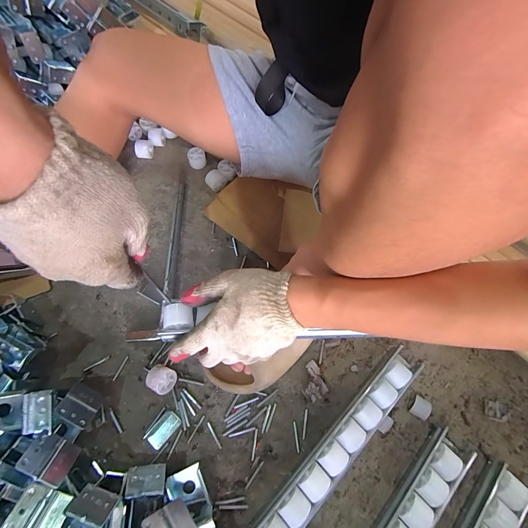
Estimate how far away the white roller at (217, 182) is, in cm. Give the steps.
Edge pixels: (208, 172), (223, 188)
True size ≈ 4.2 cm
Apparent size = √((223 - 208)² + (188 - 172)²) = 22 px
Focal length ≈ 290 px
Distance = focal length × true size / apparent size = 290 × 4.2 / 22 = 55.4 cm
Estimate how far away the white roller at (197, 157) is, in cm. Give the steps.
Edge pixels: (197, 147), (197, 170)
True size ≈ 4.6 cm
Apparent size = 170 - 147 = 23 px
Distance = focal length × true size / apparent size = 290 × 4.6 / 23 = 58.0 cm
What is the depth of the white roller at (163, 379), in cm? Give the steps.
Edge pixels: (148, 372), (173, 387)
True size ≈ 4.3 cm
Apparent size = √((173 - 148)² + (387 - 372)²) = 29 px
Distance = focal length × true size / apparent size = 290 × 4.3 / 29 = 43.0 cm
